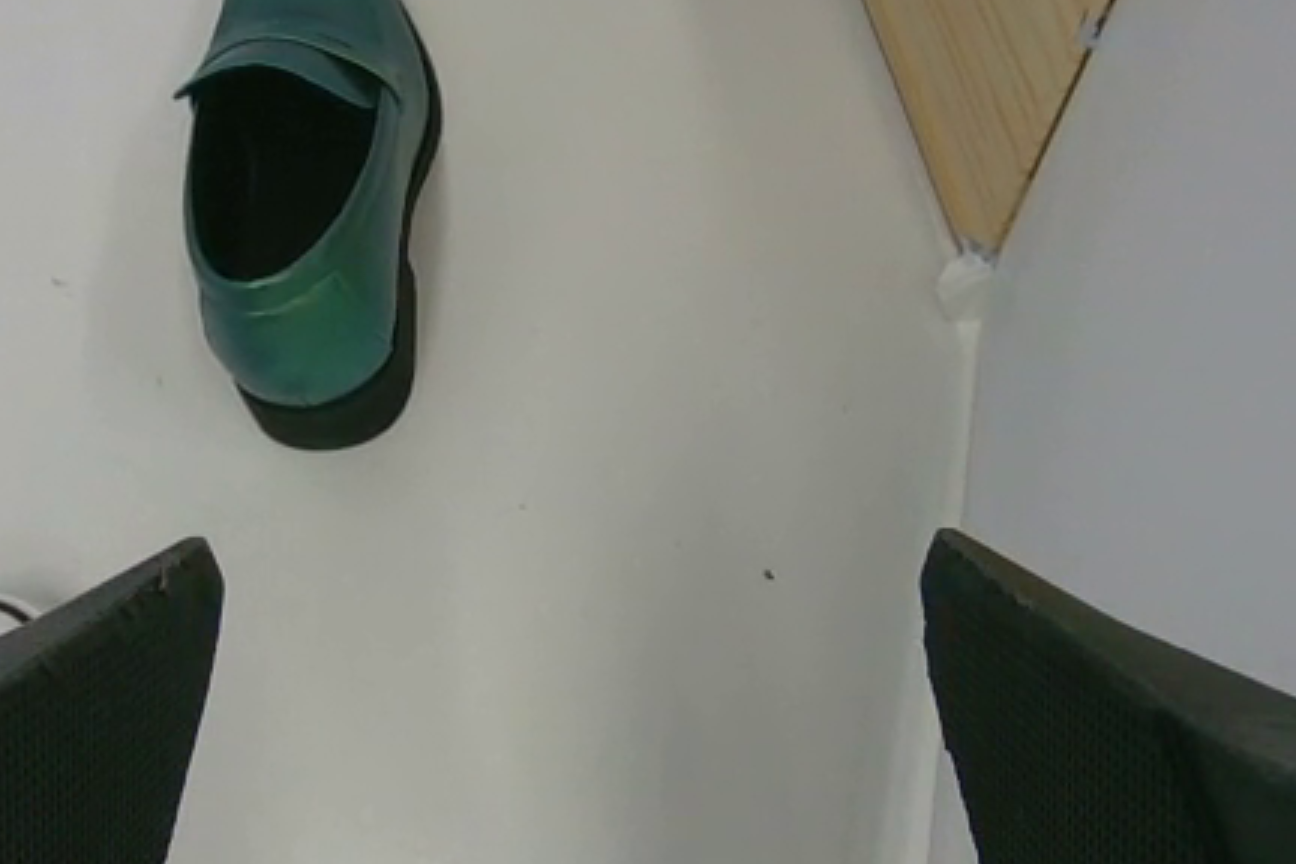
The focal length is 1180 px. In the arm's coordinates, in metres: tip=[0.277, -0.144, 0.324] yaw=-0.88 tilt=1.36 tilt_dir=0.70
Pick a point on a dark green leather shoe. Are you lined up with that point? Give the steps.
Dark green leather shoe: pixel (313, 91)
Spot straight below the gripper: (611, 860)
Gap right in the image ≈ -0.119 m
Gap up in the image ≈ 0.298 m
Image right, in the arm's axes = (cos(yaw), sin(yaw)) = (cos(-0.88), sin(-0.88)) = (0.637, -0.771)
Image up, in the arm's axes = (-sin(yaw), cos(yaw)) = (0.771, 0.637)
Move = gap right · image right + gap up · image up = -0.119 · (0.637, -0.771) + 0.298 · (0.771, 0.637) = (0.154, 0.282) m
New position = tip + move = (0.277, -0.144) + (0.154, 0.282) = (0.431, 0.138) m
Distance to move = √(0.154² + 0.282²) = 0.321 m
Lined up (within 0.02 m)? 0.321 ≥ 0.02, so no
